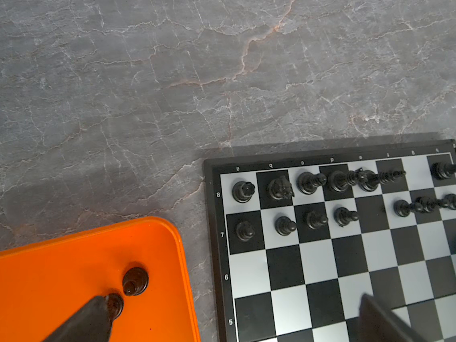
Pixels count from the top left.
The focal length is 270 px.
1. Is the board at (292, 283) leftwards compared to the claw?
no
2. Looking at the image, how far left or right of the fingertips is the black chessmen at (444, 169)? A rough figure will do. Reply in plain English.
I'd say 22 cm to the right.
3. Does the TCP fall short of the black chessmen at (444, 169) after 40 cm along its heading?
no
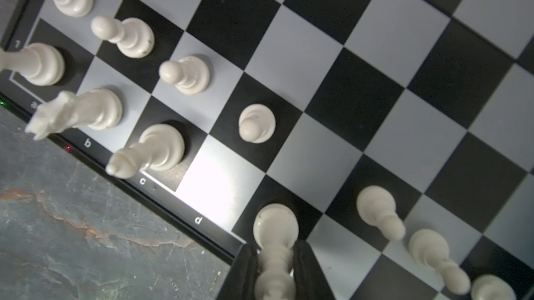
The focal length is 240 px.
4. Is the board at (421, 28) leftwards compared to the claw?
no
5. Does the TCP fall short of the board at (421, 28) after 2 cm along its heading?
yes
